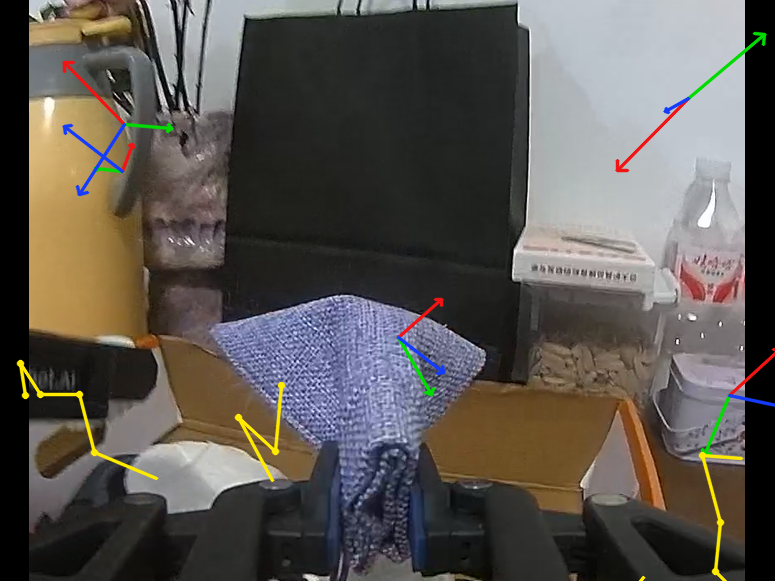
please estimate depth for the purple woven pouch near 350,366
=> 0.147 meters
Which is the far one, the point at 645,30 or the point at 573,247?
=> the point at 645,30
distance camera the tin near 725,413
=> 0.403 meters
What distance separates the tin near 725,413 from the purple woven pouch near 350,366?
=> 0.372 meters
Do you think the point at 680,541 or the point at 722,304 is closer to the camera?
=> the point at 680,541
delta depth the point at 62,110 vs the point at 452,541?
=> 0.317 meters
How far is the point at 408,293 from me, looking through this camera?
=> 0.492 meters
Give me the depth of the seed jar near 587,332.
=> 0.446 meters
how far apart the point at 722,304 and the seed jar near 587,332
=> 0.136 meters
